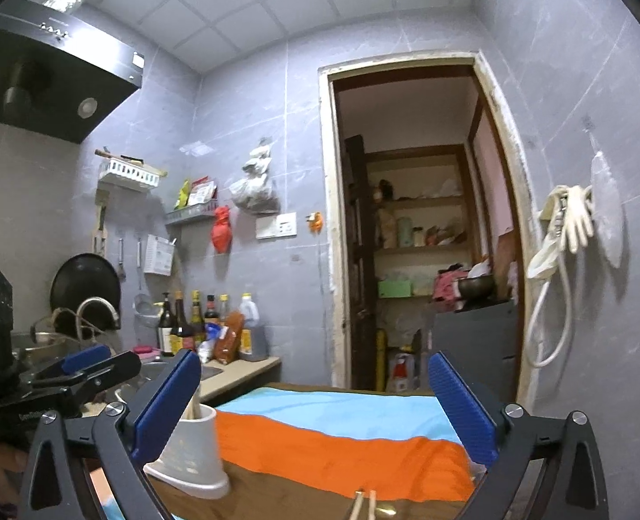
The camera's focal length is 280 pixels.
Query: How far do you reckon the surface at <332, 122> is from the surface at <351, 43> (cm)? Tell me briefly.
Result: About 48.7 centimeters apart.
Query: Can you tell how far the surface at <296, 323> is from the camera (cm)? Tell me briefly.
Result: Roughly 99.4 centimeters.
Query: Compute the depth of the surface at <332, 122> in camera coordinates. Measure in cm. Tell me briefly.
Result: Somewhere near 101.4 centimeters.
